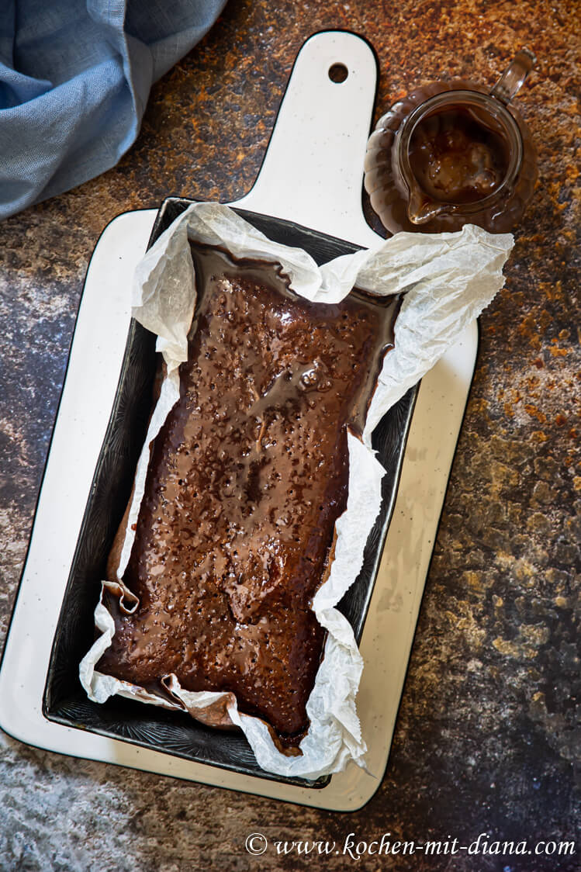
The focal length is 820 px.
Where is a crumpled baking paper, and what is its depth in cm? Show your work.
Position in the image: (420, 343)
Opposite edges: (258, 761), (345, 255)
Apparent span = √((345 − 258)² + (761 − 255)²) = 513 px
True span ≈ 24.0 cm
Depth = focal length × true span ÷ apparent span = 820 × 24.0 ÷ 513 = 38.4 cm
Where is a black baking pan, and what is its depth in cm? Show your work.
Position in the image: (108, 520)
Opposite edges: (126, 738), (278, 219)
Apparent span = √((278 − 126)² + (738 − 219)²) = 541 px
True span ≈ 25.1 cm
Depth = focal length × true span ÷ apparent span = 820 × 25.1 ÷ 541 = 38.0 cm
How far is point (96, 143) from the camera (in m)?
0.434
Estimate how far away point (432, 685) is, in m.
0.445
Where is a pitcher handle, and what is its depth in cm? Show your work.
Position in the image: (513, 76)
Opposite edges: (498, 98), (530, 51)
Apparent span = √((530 − 498)² + (98 − 51)²) = 57 px
True span ≈ 2.7 cm
Depth = focal length × true span ÷ apparent span = 820 × 2.7 ÷ 57 = 38.8 cm
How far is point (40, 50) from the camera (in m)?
0.432
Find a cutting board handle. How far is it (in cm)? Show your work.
Position in the image: (322, 140)
Opposite edges: (306, 226), (340, 30)
Apparent span = √((340 − 306)² + (226 − 30)²) = 199 px
True span ≈ 10.1 cm
Depth = focal length × true span ÷ apparent span = 820 × 10.1 ÷ 199 = 41.6 cm
